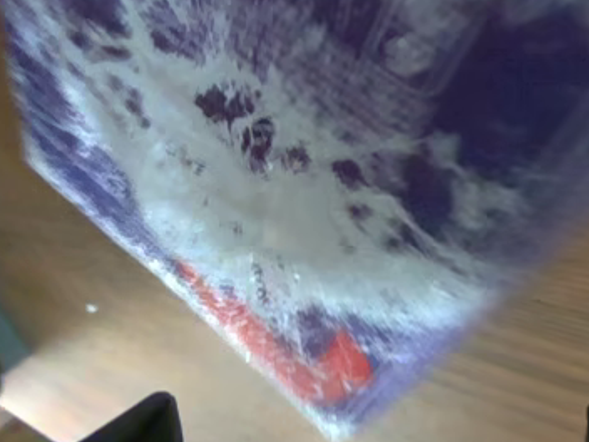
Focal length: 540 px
(1) What is the distance between the camera and the spot at pixel (561, 27)? Report lengths in centimetres.
Solution: 10.5
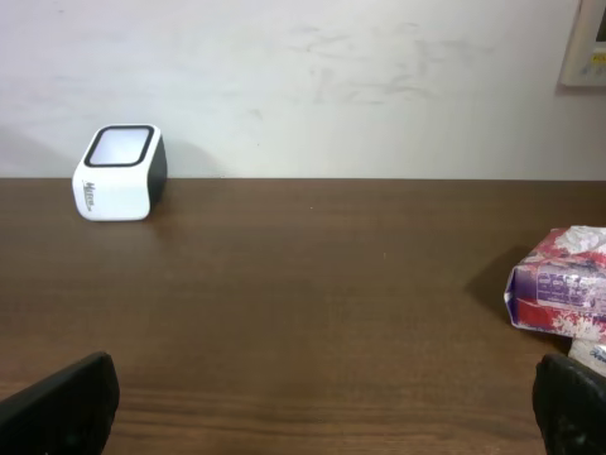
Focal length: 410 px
(2) What is the distance between the camera and the spot at pixel (106, 94)? Report lengths in centimetres.
Solution: 59.2
